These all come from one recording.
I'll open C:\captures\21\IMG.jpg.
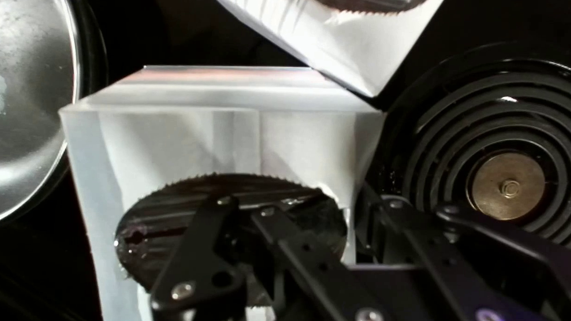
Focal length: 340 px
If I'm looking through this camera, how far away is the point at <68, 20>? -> approx. 21.4 centimeters
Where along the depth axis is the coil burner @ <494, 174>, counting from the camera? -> approx. 29.1 centimeters
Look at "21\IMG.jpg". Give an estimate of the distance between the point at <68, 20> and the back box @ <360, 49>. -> approx. 18.2 centimeters
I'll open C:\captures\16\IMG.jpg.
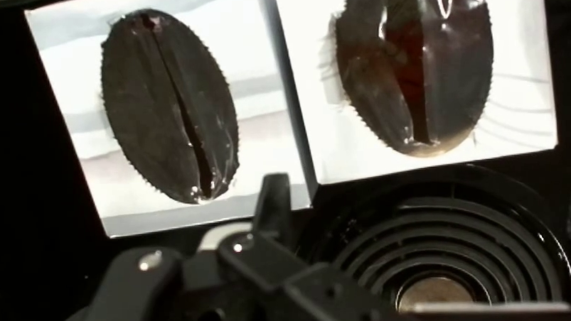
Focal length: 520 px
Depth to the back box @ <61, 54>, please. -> approx. 25.6 centimeters
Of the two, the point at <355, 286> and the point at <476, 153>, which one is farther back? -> the point at <476, 153>
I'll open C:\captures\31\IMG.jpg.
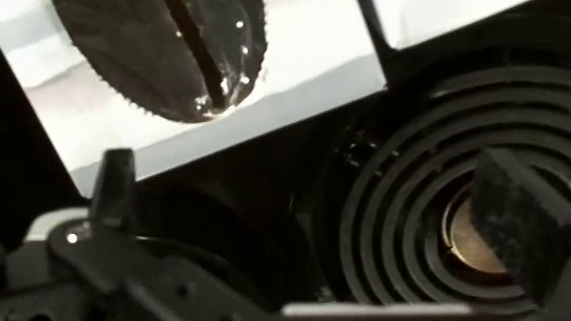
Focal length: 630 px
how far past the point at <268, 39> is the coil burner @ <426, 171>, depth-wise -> approx. 16.6 centimeters
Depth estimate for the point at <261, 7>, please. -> approx. 19.4 centimeters
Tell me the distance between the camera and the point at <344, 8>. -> approx. 19.6 centimeters
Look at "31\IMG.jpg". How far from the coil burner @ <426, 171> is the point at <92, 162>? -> approx. 21.2 centimeters
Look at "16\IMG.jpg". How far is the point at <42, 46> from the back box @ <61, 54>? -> approx. 1.0 centimeters
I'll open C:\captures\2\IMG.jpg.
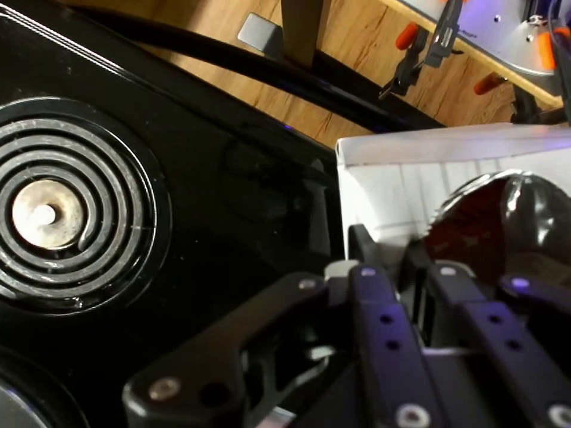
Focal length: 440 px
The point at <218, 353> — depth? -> approx. 9.4 centimeters
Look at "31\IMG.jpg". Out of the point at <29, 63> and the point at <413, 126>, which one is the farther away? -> the point at <413, 126>
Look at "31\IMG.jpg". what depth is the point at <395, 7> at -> approx. 19.8 centimeters
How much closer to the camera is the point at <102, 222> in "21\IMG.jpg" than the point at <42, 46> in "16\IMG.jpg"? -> 11.3 centimeters
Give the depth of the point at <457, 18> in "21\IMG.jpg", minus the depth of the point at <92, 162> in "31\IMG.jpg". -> 6.7 centimeters
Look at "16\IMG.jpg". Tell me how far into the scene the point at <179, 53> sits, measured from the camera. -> approx. 24.6 centimeters
